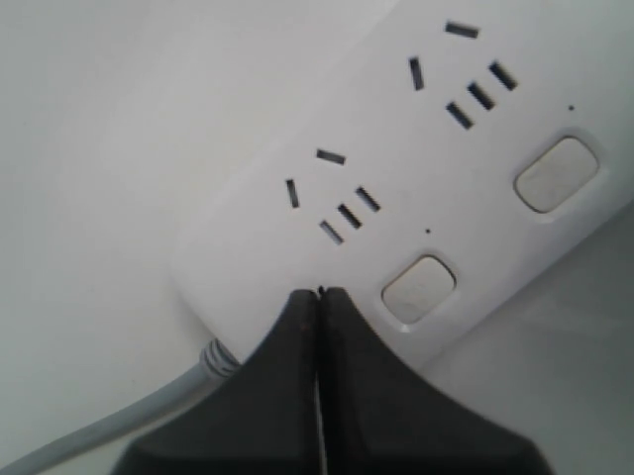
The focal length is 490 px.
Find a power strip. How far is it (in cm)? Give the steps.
Pixel: (463, 148)
Opposite edges: (340, 65), (518, 288)
Apparent size = √((518 − 340)² + (288 − 65)²) = 285 px
Real size ≈ 6.6 cm
Distance = focal length × real size / apparent size = 490 × 6.6 / 285 = 11.3 cm
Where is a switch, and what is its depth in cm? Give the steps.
Pixel: (428, 282)
Opposite edges: (392, 312), (446, 267)
Apparent size = √((446 − 392)² + (312 − 267)²) = 70 px
Real size ≈ 1.7 cm
Distance = focal length × real size / apparent size = 490 × 1.7 / 70 = 11.9 cm
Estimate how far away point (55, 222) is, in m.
0.16
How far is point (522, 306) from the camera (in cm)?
13.9
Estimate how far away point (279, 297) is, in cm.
12.1
